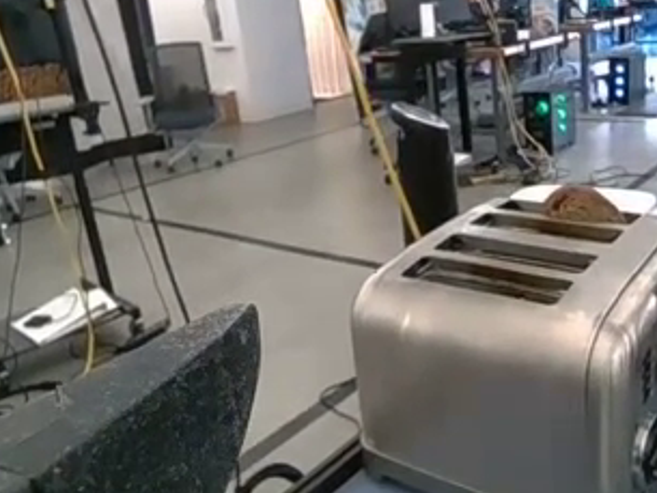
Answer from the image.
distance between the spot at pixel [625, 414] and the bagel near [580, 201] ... 0.8 ft.
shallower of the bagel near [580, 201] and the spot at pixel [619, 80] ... The bagel near [580, 201].
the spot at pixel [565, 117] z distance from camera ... 13.6 ft.
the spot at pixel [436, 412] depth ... 1.8 ft.
